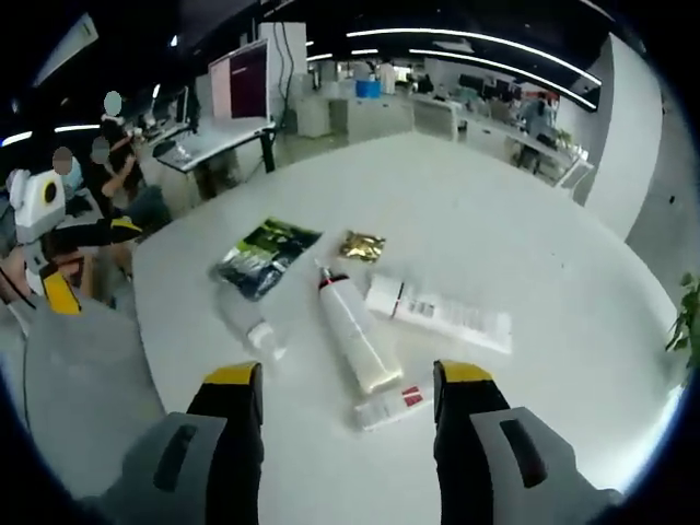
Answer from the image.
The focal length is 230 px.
Query: Compare the point at [329, 88] with the point at [465, 176]: which one is closer to the camera?
Result: point at [465, 176]
Query: From the camera, how far is the point at [377, 176], in meters? Digits only.
Result: 0.541
Query: Going by depth from the camera, is the point at [346, 90] the nearer one relative to the point at [429, 76]?
Result: Yes.
Query: What's the distance from my viewpoint to the point at [529, 184], in meters? Digits only.
Result: 0.602
Query: What depth would a depth sensor at the camera report for the point at [256, 209], in meters? Digits only.
Result: 0.442
